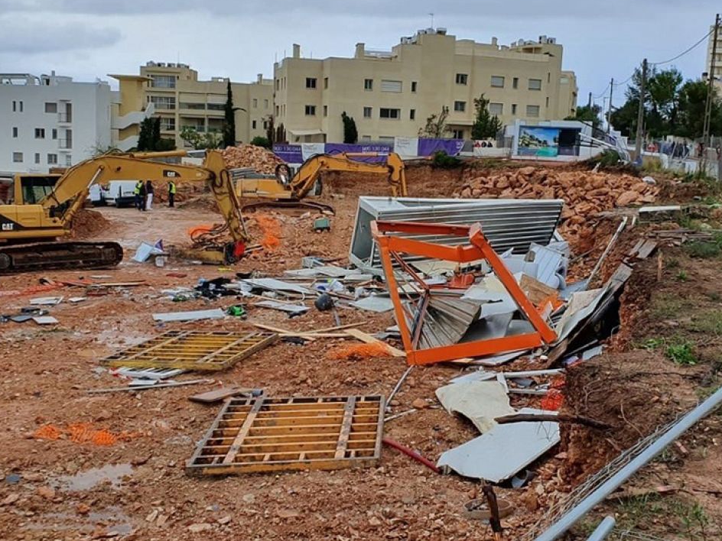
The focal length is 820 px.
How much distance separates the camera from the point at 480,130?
56.3 metres

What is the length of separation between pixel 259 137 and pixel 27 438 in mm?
55288

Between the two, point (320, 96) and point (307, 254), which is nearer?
point (307, 254)

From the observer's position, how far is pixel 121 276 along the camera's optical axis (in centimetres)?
1760

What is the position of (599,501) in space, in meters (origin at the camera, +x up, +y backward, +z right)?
(-1.06, -3.80, 1.09)

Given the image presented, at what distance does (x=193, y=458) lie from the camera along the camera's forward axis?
22.7ft

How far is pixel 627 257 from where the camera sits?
1230 cm

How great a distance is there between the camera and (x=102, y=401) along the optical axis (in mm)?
8732

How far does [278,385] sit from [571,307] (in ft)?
12.6

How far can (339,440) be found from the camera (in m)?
7.22

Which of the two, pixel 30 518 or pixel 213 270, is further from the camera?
pixel 213 270

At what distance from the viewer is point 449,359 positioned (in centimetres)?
962

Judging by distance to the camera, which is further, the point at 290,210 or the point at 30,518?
the point at 290,210

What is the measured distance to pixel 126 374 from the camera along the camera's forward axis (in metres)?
9.79

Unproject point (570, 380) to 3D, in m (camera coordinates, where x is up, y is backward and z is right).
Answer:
(-0.96, -7.21, 1.82)

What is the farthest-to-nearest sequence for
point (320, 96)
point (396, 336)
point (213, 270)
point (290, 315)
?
point (320, 96)
point (213, 270)
point (290, 315)
point (396, 336)

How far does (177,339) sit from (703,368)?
7.18 m

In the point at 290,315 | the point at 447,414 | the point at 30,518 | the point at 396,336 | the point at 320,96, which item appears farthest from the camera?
the point at 320,96

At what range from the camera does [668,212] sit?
58.4 ft

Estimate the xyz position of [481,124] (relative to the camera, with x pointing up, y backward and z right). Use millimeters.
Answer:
(9944, -56012, 8170)

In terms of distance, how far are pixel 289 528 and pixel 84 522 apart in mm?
1564

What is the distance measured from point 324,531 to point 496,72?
5695 cm

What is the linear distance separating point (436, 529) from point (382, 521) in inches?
16.0
